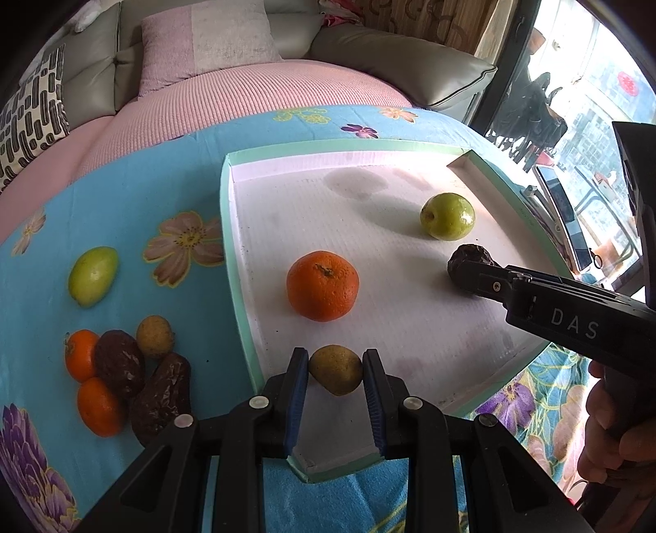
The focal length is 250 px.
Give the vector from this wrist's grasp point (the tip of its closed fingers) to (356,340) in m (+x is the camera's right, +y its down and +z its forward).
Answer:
(0.014, -0.005, 0.014)

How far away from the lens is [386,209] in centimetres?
20.3

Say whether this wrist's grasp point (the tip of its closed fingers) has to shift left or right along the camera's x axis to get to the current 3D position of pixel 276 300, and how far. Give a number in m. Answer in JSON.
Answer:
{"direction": "left", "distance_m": 0.034}

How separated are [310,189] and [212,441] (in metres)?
0.20

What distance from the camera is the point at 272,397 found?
0.08 metres

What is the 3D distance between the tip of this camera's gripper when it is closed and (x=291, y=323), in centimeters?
3.1

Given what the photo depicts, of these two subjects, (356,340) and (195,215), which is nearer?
(356,340)

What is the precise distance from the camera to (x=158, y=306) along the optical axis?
139 millimetres

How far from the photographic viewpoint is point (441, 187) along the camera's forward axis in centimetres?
23.8

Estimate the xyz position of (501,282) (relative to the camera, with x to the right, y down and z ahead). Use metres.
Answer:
(0.088, -0.004, 0.110)

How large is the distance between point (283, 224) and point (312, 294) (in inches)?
3.14

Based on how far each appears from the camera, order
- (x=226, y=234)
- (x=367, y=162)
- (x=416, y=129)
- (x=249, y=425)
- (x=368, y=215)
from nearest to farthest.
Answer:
(x=249, y=425) → (x=226, y=234) → (x=368, y=215) → (x=367, y=162) → (x=416, y=129)

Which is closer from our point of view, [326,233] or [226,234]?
[226,234]

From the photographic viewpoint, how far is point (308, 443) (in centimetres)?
11.3

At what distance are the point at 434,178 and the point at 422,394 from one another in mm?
223

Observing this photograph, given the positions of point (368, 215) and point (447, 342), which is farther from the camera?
point (368, 215)

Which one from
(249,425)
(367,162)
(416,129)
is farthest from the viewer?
(416,129)

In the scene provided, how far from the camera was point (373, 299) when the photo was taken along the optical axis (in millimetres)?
159

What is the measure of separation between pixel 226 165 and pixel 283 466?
0.21 m

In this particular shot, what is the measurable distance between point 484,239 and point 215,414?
0.840ft

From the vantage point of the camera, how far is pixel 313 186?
20.5 cm

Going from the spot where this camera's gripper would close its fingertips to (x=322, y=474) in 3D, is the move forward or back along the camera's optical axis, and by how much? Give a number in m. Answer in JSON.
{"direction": "back", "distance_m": 0.045}

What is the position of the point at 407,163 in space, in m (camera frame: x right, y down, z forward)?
(0.084, -0.141, 0.247)

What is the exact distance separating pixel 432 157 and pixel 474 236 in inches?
4.53

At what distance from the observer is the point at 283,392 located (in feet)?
0.27

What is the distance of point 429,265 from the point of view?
179 mm

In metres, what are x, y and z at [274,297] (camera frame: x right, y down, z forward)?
(-0.036, 0.005, 0.151)
